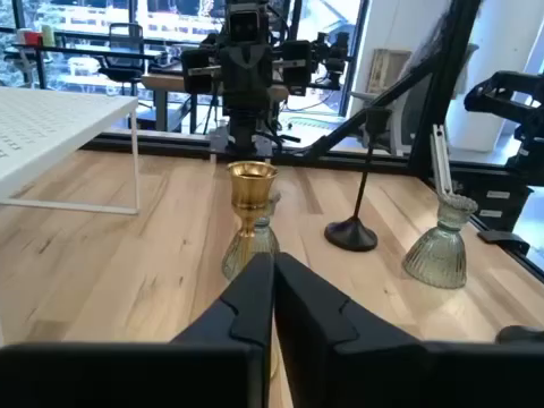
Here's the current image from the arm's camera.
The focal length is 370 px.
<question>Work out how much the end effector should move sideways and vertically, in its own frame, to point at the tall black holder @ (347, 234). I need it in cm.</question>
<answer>right by 13.0 cm; down by 14.4 cm</answer>
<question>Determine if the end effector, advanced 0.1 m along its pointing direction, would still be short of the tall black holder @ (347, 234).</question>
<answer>yes</answer>
